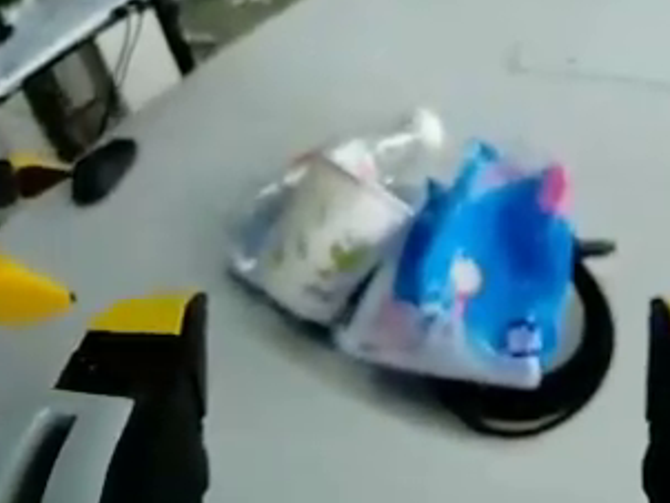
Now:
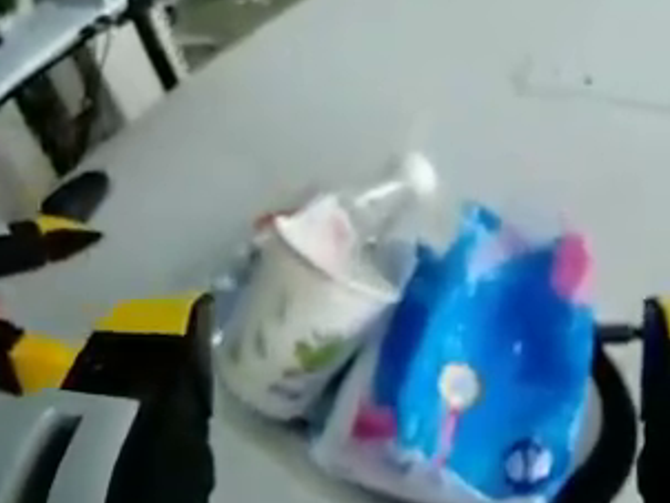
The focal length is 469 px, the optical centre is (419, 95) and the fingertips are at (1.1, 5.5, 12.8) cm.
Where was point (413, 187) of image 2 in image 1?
[423, 139]
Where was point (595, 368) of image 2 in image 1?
[576, 276]
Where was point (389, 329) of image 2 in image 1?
[407, 238]
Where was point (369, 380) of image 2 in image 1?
[389, 282]
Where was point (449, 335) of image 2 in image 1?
[456, 241]
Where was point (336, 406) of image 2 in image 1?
[360, 306]
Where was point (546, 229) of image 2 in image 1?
[535, 161]
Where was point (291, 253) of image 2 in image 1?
[332, 168]
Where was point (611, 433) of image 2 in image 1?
[592, 334]
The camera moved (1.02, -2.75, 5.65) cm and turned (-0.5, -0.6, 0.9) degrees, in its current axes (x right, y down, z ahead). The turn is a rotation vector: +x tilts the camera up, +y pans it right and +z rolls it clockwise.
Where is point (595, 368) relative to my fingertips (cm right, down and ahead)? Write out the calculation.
Match in image 1: (576, 276)
Lens distortion: too large to triangulate
Depth by eye ≈ 18.4 cm
Right of the camera ≈ 8.4 cm
Down from the camera ≈ 13.1 cm
From the fingertips = (right, down, depth) - fingertips = (8.4, 13.1, 18.4) - (1.1, 5.5, 12.8) = (7.3, 7.6, 5.6) cm
Is that point where the fingertips would close? no
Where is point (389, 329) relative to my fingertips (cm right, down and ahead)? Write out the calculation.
Match in image 1: (407, 238)
Lens distortion: too large to triangulate
Depth by eye ≈ 18.2 cm
Right of the camera ≈ -1.3 cm
Down from the camera ≈ 10.0 cm
From the fingertips = (right, down, depth) - fingertips = (-1.3, 10.0, 18.2) - (1.1, 5.5, 12.8) = (-2.4, 4.5, 5.4) cm
Is that point where the fingertips would close? no
